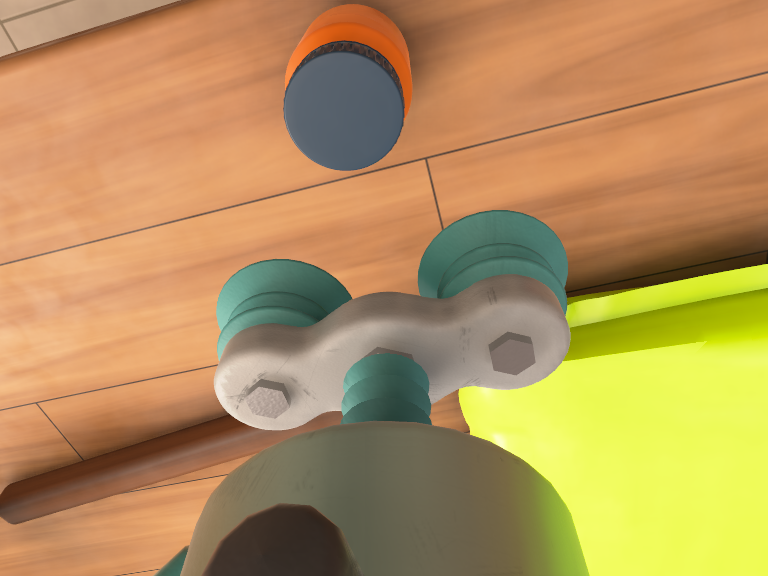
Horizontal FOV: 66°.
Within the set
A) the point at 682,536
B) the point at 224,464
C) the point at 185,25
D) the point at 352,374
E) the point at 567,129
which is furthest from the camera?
the point at 224,464

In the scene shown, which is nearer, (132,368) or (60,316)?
(60,316)

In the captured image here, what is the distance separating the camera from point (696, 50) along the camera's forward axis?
317 millimetres

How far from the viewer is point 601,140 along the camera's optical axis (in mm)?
346

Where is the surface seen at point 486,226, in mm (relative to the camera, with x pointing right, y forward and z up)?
(21, 121, 13)

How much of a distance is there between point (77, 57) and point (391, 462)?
0.342 meters

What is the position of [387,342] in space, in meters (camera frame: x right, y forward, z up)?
(0.001, 0.109, -0.010)

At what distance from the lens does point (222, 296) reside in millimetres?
133

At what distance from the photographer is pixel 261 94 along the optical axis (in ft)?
1.090

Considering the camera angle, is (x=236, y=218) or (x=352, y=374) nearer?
(x=352, y=374)

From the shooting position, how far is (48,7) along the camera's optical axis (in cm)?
99.5

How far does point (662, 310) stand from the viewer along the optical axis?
0.361 m

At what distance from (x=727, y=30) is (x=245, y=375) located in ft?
1.070

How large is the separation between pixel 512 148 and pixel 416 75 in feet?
0.235

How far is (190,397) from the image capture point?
46.5cm

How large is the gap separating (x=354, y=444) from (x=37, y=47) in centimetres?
36.7

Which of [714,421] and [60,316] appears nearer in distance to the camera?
[714,421]

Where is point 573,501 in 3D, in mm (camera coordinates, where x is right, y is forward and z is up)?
(131, 406, -148)

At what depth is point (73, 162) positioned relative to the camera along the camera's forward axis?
35.6cm

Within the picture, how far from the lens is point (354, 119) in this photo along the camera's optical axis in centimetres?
24.7

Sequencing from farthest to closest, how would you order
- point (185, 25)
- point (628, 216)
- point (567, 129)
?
point (628, 216)
point (567, 129)
point (185, 25)

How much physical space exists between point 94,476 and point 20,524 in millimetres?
156

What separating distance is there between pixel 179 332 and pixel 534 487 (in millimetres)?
397
